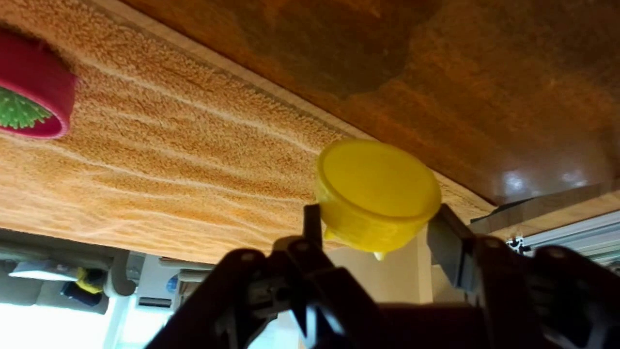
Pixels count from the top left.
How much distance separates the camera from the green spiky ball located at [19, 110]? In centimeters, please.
18.7 cm
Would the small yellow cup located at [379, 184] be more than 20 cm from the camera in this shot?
No
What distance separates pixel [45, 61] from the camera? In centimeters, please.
18.6 cm
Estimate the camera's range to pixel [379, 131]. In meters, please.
0.240 m
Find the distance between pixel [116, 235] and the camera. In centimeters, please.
57.4 cm
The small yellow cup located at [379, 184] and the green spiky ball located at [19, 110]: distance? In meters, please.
0.191 m
